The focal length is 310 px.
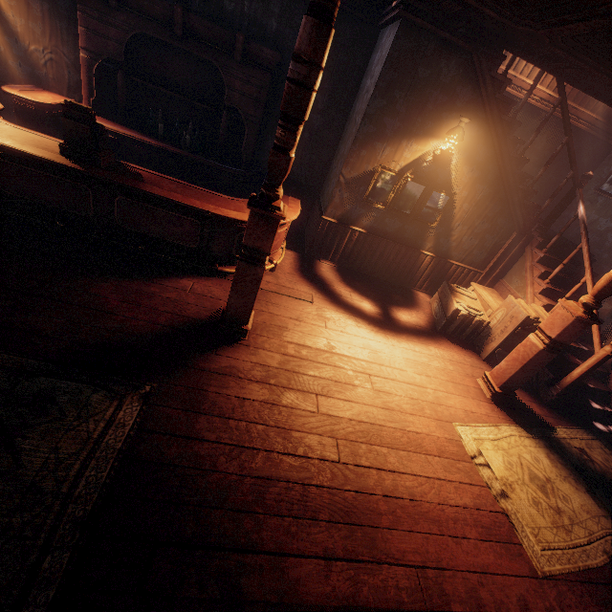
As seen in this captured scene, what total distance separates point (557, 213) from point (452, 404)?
431 centimetres

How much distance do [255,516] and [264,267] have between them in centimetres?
220

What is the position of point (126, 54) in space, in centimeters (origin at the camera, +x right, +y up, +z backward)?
(-297, 418, -507)

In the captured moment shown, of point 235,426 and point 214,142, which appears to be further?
point 214,142

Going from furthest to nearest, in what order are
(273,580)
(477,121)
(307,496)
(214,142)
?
(214,142) > (477,121) > (307,496) > (273,580)

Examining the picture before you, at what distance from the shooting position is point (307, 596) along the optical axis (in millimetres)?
2074

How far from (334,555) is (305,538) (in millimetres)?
245

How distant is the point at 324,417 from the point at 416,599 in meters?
1.54

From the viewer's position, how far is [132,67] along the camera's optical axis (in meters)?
5.35

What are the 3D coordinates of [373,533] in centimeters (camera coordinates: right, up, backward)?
(56, -189, -254)

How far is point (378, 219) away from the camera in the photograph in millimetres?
5781

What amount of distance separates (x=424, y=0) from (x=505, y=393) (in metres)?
5.37

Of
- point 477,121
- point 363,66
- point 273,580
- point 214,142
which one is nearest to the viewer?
point 273,580

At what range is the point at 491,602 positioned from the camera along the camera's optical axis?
2441 mm

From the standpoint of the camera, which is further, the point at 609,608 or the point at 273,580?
the point at 609,608

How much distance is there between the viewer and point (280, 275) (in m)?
5.23

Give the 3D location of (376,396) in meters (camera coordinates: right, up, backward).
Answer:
(0.87, -1.12, -3.78)

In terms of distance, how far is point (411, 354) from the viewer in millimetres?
4742

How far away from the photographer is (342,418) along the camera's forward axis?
3.35m

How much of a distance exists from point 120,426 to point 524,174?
22.1ft

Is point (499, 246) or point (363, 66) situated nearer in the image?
point (363, 66)

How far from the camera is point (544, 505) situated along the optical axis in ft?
10.9

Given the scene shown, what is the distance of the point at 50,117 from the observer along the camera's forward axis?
5207 mm
